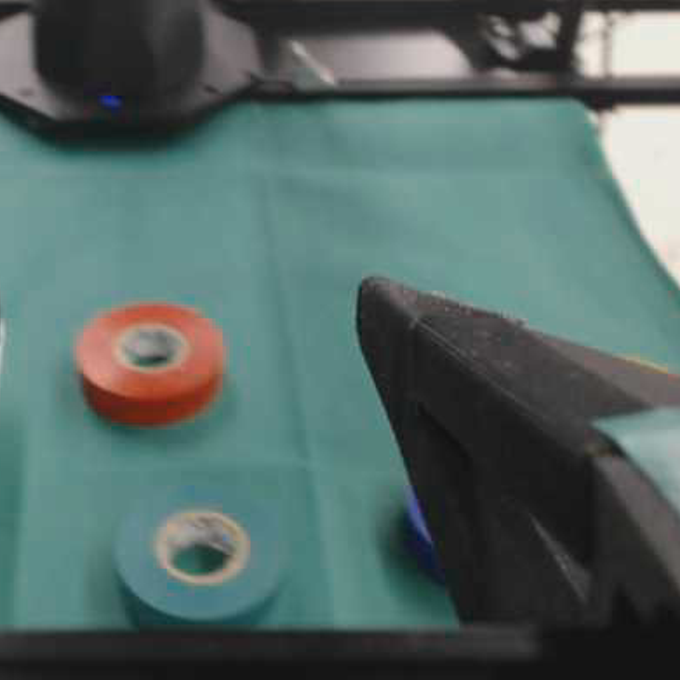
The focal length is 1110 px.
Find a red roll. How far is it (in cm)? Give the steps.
Position in the image: (150, 359)
Edge pixels: (77, 364), (223, 364)
Size in pixels = 223 - 77 = 146 px
True size ~ 7.3 cm
Distance from the camera = focal length * true size / size in pixels = 1110 * 7.3 / 146 = 55.5 cm
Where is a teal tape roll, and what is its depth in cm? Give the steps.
Position in the image: (200, 548)
Edge pixels: (115, 555), (284, 555)
Size in pixels = 284 - 115 = 169 px
True size ~ 7.0 cm
Distance from the camera = focal length * true size / size in pixels = 1110 * 7.0 / 169 = 46.0 cm
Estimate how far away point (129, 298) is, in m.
0.628
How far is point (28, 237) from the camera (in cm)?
67.6
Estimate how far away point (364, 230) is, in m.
0.688
